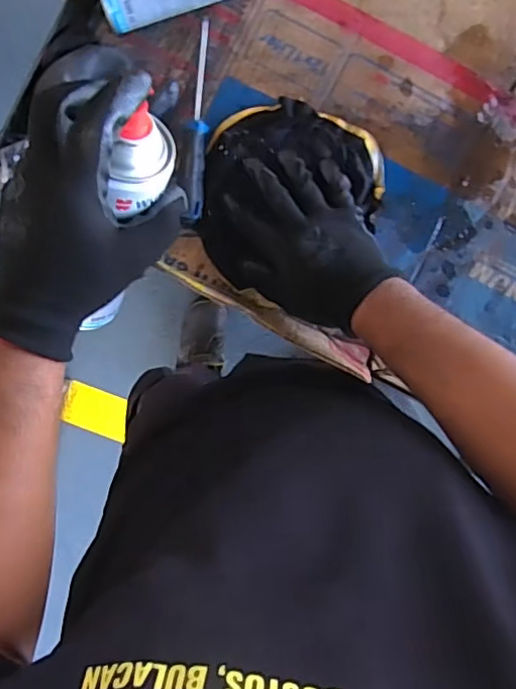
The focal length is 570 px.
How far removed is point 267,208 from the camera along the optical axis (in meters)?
0.524

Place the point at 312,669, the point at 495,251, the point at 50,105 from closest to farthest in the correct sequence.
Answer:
the point at 312,669 < the point at 50,105 < the point at 495,251

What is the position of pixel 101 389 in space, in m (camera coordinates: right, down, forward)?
(-0.397, 0.112, 1.421)

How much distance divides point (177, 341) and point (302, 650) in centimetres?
124.9

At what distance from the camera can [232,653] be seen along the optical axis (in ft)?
0.675

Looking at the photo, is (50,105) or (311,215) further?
(311,215)

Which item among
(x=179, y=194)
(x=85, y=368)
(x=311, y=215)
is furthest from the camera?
(x=85, y=368)

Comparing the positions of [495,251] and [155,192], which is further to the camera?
[495,251]

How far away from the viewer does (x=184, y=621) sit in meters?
0.220

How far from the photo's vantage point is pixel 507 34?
56.3 cm

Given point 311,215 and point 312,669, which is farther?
point 311,215

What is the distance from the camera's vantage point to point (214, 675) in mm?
198

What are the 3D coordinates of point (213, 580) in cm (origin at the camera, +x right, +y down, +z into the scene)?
(-1.9, 9.7, 24.0)

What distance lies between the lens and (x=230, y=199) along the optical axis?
54.9 cm

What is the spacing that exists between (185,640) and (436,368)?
0.278m

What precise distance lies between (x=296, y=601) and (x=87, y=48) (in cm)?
50.1

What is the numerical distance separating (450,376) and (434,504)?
4.96 inches

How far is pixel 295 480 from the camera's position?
314 millimetres

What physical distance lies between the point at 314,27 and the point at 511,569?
0.497m

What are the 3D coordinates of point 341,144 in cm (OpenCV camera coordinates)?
(8.0, -19.4, 55.4)

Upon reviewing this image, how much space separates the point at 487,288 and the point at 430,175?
0.125 metres

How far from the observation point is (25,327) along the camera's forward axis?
0.330 meters

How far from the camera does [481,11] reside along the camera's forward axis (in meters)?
0.560
